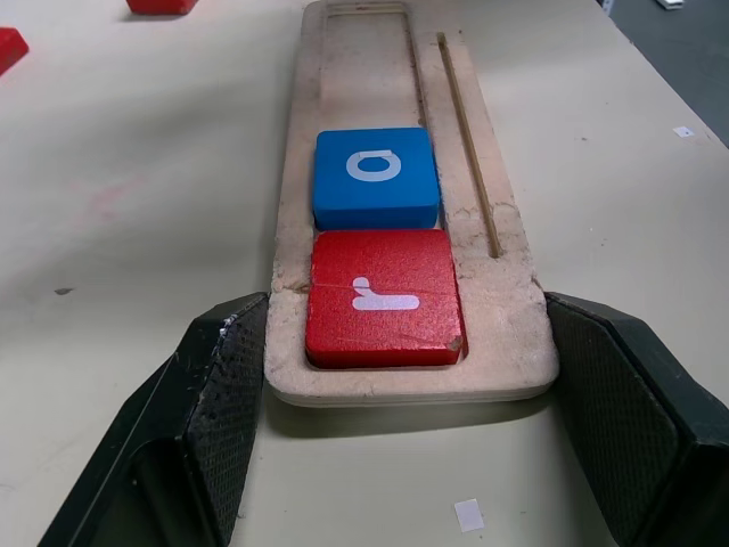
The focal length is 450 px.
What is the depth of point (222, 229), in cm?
11.9
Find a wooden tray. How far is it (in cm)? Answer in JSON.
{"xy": [378, 65], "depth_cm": 16.2}
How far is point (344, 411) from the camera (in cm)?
8.9
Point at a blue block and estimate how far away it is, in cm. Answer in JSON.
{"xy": [376, 179], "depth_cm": 11.2}
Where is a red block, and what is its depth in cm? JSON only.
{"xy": [383, 295], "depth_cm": 9.3}
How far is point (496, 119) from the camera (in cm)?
14.2
